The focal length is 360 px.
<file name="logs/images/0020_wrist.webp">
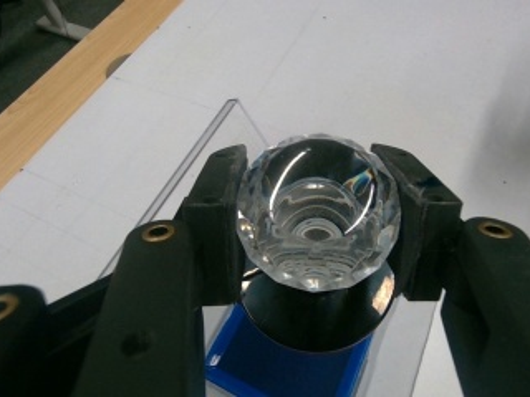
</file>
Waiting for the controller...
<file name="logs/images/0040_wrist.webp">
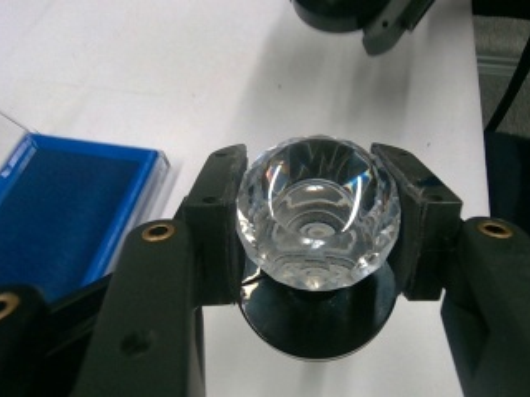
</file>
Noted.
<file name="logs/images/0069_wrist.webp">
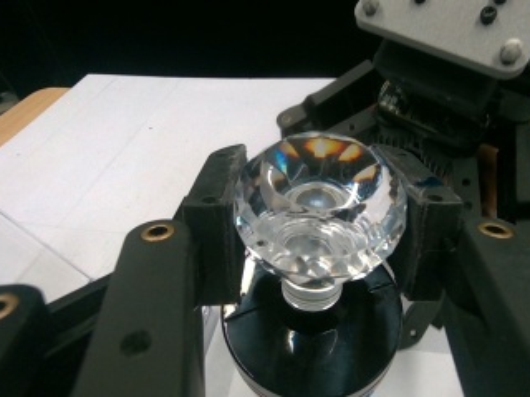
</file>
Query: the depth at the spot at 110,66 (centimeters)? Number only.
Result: 113.1
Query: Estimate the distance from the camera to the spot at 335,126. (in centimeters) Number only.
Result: 17.0
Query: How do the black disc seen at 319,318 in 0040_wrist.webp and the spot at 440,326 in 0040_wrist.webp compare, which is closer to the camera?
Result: black disc seen at 319,318 in 0040_wrist.webp
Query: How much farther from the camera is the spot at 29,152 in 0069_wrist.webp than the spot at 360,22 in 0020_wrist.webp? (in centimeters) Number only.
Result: 5.6
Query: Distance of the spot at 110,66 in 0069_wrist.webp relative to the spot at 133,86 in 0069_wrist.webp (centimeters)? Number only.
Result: 73.8
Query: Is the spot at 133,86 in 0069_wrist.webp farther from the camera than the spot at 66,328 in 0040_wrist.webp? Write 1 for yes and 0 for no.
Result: 1
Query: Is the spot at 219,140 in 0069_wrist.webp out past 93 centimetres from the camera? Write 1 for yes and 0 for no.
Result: 0
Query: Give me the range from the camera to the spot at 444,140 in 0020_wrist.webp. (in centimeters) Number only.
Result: 27.7
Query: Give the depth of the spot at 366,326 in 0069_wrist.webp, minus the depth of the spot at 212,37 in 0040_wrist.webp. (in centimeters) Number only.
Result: -17.9
